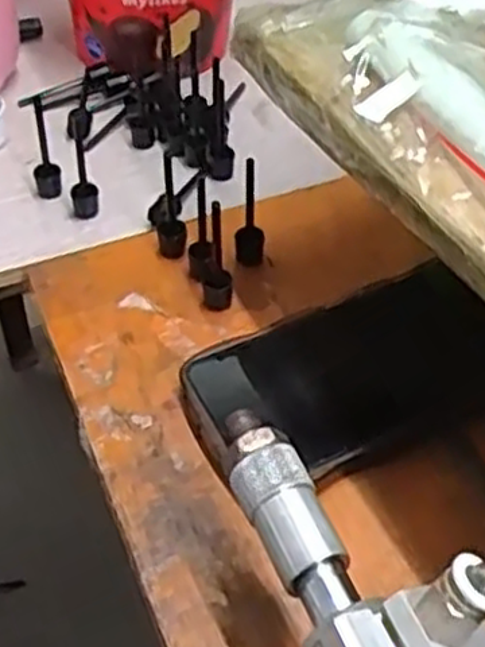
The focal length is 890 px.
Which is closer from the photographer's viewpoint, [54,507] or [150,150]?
[150,150]

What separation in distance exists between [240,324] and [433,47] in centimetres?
16.2

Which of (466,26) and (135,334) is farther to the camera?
(135,334)

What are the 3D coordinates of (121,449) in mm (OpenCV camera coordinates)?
(-50, 52, 385)

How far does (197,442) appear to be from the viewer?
0.385 meters

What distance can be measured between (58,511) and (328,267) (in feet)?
2.535

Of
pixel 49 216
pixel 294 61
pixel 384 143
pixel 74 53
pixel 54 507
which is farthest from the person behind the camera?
pixel 54 507

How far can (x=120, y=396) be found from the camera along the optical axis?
405mm

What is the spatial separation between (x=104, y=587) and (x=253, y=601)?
77.9 centimetres

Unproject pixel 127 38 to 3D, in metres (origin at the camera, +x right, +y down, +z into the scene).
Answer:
(-0.073, -0.179, 0.544)

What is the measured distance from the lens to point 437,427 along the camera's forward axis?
1.274 ft

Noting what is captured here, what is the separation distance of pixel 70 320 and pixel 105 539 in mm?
720

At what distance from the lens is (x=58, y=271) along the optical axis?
458mm

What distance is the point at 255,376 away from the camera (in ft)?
1.292

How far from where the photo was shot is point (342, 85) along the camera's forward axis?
33.0 cm

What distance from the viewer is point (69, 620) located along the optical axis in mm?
1063

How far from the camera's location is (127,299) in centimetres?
43.9

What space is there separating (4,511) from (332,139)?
0.947 meters

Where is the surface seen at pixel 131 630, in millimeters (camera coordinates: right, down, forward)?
(-122, 333, 1038)

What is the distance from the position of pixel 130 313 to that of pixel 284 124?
184mm

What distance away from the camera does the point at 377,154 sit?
1.021 feet

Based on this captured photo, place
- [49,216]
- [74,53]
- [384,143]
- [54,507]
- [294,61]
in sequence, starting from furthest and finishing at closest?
[54,507]
[74,53]
[49,216]
[294,61]
[384,143]

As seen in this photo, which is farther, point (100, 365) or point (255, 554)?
point (100, 365)
